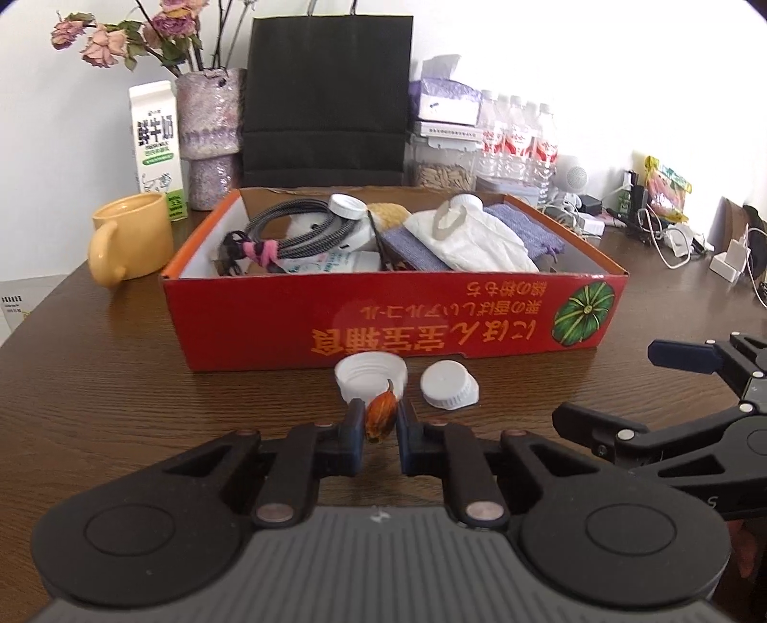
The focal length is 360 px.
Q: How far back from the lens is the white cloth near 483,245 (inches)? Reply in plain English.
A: The estimated depth of the white cloth near 483,245 from the camera is 10.8 in.
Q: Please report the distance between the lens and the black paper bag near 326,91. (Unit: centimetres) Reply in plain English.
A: Relative to the camera, the black paper bag near 326,91 sits at a depth of 46.1 cm.
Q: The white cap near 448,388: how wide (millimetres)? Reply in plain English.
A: The white cap near 448,388 has a width of 32 mm.
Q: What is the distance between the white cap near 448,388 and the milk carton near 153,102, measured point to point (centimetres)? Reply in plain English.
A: Measured in 3D, the distance from the white cap near 448,388 to the milk carton near 153,102 is 55.4 cm.
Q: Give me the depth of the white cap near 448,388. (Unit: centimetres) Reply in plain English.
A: The depth of the white cap near 448,388 is 20.5 cm.
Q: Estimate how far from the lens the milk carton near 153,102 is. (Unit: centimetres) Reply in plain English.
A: Measured from the camera, the milk carton near 153,102 is 37.9 cm away.
